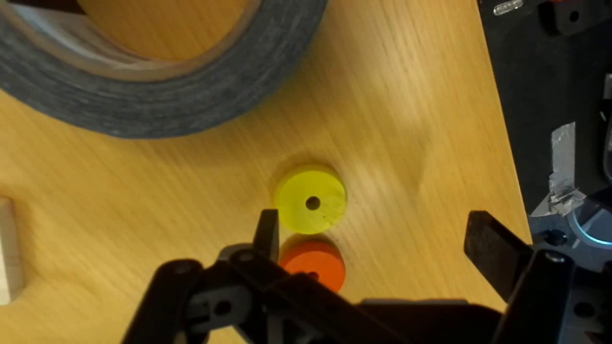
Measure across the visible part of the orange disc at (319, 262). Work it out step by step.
Actual span ~ 3.5 cm
Opposite edges: (288, 248), (345, 273)
Span in pixels = sqrt((345 - 288)**2 + (273 - 248)**2) = 62 px
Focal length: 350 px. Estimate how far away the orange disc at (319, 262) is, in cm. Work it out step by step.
Depth = focal length * actual span / span in pixels = 350 * 3.5 / 62 = 19.8 cm
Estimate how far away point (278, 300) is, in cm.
8.9
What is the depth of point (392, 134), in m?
0.178
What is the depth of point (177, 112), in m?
0.115
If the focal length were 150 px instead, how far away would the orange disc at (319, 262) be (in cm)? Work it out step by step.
Depth = focal length * actual span / span in pixels = 150 * 3.5 / 62 = 8.5 cm
